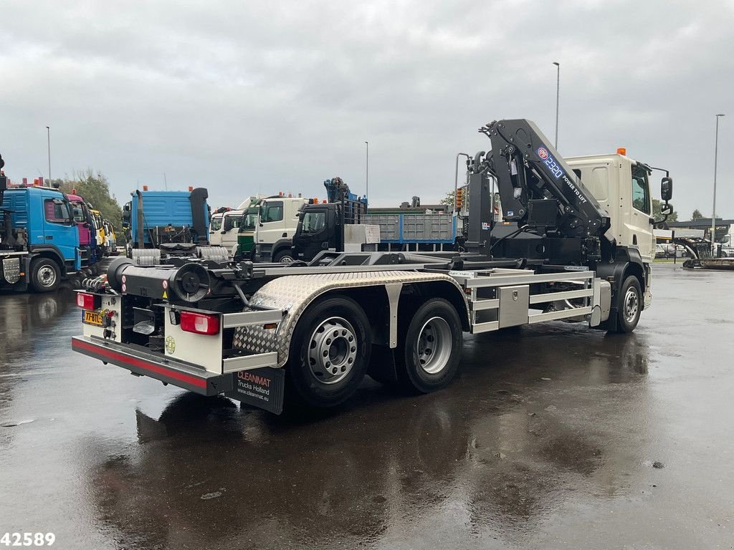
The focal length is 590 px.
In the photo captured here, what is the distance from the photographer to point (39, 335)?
9.38 m

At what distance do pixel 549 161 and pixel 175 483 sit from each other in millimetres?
7384

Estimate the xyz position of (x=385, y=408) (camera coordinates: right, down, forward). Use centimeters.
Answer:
(17, 125, 548)

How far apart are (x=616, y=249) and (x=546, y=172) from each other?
5.98ft

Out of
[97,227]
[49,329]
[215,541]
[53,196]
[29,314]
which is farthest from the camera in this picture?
[97,227]

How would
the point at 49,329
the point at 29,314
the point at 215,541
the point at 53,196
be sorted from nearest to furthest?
the point at 215,541 < the point at 49,329 < the point at 29,314 < the point at 53,196

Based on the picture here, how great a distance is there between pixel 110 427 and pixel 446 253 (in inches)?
219

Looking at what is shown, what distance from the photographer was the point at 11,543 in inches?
122

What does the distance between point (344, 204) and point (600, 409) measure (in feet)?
40.7

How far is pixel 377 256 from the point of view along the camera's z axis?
660cm

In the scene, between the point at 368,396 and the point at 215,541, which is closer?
the point at 215,541

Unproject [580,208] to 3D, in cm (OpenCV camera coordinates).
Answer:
(337, -104, 925)

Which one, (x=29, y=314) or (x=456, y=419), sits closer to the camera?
(x=456, y=419)

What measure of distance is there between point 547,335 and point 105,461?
7.36 meters

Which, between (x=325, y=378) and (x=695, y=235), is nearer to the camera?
(x=325, y=378)

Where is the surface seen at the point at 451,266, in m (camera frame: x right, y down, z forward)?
(1.06, -0.11, 7.38)

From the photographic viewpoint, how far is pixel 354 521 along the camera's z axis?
3363mm

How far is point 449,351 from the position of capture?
616 cm

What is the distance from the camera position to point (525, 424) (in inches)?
200

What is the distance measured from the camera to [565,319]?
845 cm

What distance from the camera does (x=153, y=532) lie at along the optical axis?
3.23 m

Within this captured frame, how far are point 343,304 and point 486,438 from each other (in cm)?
159

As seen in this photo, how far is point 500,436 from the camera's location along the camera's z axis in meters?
4.76
